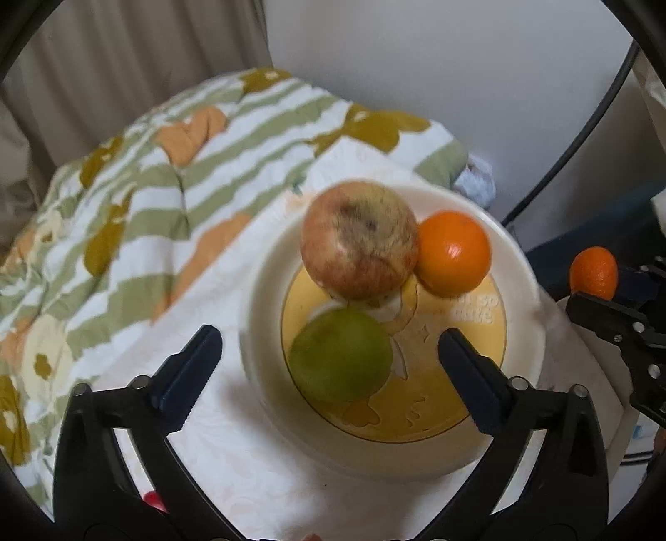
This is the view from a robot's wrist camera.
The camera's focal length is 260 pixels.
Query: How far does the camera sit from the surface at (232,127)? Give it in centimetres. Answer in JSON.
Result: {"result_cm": 58.1}
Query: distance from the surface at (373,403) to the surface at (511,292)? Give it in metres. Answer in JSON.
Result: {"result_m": 0.127}
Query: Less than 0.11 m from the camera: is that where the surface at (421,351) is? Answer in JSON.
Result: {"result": false}
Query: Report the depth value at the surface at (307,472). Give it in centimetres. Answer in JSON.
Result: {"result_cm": 11.9}
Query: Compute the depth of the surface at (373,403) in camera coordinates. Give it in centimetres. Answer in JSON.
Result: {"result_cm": 13.7}
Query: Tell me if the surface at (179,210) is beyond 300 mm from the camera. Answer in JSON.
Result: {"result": true}
